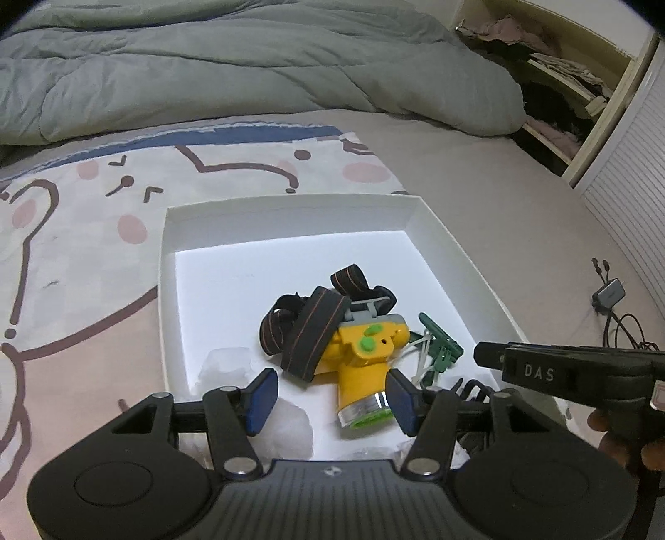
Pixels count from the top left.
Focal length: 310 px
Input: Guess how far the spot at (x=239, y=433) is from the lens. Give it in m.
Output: Somewhere near 0.074 m.
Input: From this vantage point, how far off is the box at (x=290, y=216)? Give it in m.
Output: The depth is 0.294 m.
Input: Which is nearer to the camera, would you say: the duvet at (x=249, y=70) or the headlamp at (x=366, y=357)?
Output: The closer one is the headlamp.
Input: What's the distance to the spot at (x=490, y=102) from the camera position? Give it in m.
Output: It's 0.754 m away.
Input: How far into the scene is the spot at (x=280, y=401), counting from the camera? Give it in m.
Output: It's roughly 0.182 m from the lens.
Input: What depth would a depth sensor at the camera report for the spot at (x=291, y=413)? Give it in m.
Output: About 0.180 m.
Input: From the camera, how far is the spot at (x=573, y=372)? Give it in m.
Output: The camera is 0.108 m from the spot at (x=573, y=372).
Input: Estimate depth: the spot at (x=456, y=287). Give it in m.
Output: 0.306 m from the camera.
